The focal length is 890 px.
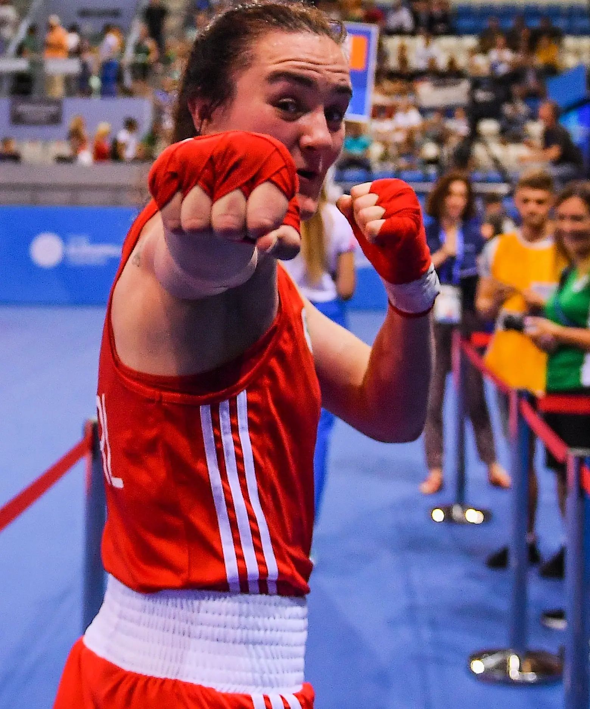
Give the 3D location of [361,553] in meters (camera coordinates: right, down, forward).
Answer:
(0.31, 0.94, 4.18)

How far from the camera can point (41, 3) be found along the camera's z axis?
65.2 ft

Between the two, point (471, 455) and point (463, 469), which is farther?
point (471, 455)

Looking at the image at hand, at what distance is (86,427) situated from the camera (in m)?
2.45

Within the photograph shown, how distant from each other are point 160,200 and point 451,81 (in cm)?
1248

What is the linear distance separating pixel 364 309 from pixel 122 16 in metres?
11.1

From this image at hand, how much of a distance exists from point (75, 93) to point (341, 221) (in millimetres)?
14797

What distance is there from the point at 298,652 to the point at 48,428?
209 inches

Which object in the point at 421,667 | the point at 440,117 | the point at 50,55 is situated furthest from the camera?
the point at 50,55

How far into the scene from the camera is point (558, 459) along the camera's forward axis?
2350 millimetres

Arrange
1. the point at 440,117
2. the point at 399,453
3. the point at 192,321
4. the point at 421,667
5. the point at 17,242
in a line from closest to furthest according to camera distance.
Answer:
1. the point at 192,321
2. the point at 421,667
3. the point at 399,453
4. the point at 17,242
5. the point at 440,117

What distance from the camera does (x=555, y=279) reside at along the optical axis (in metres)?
4.12

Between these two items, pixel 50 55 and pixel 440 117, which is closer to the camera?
pixel 440 117

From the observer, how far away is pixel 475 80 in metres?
12.8

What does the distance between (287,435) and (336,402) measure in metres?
0.34

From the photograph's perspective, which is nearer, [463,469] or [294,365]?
[294,365]

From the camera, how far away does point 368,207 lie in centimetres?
114

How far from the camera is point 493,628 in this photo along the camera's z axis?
3486 millimetres

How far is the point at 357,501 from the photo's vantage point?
5.00 meters

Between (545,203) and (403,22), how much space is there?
52.7ft

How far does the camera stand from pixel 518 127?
15.2 meters

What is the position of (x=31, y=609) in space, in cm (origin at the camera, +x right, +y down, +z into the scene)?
(-103, 100, 347)

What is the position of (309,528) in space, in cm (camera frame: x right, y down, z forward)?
(2, 24, 123)
